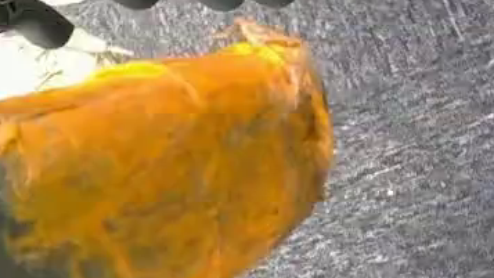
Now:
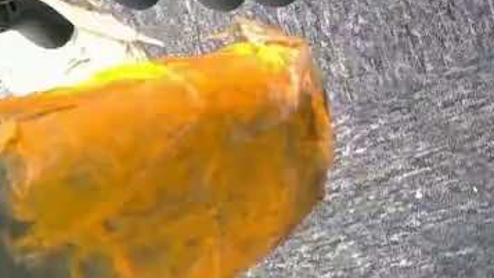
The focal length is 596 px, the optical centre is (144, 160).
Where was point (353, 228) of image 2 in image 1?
[330, 227]
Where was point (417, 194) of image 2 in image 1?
[388, 191]
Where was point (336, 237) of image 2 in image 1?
[314, 236]
